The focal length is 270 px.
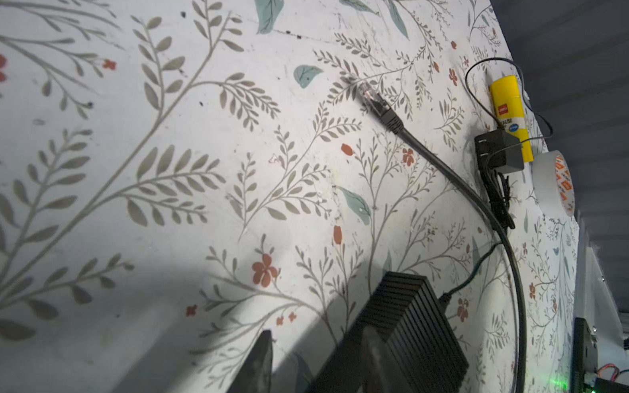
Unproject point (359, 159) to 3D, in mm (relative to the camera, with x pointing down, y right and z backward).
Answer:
(-22, 29, -173)

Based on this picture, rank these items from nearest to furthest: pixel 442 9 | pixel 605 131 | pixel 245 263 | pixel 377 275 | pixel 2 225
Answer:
1. pixel 2 225
2. pixel 245 263
3. pixel 377 275
4. pixel 442 9
5. pixel 605 131

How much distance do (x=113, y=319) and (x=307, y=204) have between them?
90 millimetres

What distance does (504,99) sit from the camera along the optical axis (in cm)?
31.0

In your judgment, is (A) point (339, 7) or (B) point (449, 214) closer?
(A) point (339, 7)

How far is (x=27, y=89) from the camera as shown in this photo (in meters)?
0.09

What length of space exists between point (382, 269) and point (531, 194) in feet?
1.03

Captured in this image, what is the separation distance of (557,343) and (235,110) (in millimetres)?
457

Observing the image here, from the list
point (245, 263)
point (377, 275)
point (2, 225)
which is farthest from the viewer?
point (377, 275)

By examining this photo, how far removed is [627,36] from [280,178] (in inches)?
20.46

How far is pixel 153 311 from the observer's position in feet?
0.32

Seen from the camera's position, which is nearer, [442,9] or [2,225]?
[2,225]

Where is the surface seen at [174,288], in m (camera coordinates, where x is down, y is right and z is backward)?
(0.033, -0.053, -0.104)

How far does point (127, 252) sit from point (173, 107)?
56mm

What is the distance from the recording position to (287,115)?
0.14 meters

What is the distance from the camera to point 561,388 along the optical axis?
326mm

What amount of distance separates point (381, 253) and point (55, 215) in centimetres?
15.6

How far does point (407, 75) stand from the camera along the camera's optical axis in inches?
8.71

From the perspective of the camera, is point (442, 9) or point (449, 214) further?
point (442, 9)

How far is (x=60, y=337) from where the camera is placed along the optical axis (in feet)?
0.28

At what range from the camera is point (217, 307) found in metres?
0.11

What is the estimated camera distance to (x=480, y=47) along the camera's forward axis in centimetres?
32.8

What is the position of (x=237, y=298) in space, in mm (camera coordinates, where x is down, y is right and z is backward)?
(41, -33, -117)
